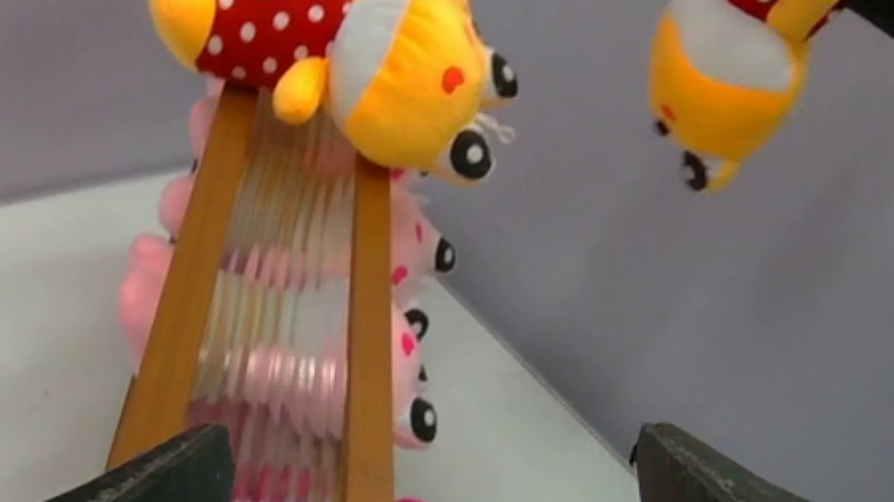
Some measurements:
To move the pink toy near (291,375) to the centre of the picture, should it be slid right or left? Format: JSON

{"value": "right"}

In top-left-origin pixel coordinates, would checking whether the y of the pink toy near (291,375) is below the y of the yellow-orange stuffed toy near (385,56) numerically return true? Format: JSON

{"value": "no"}

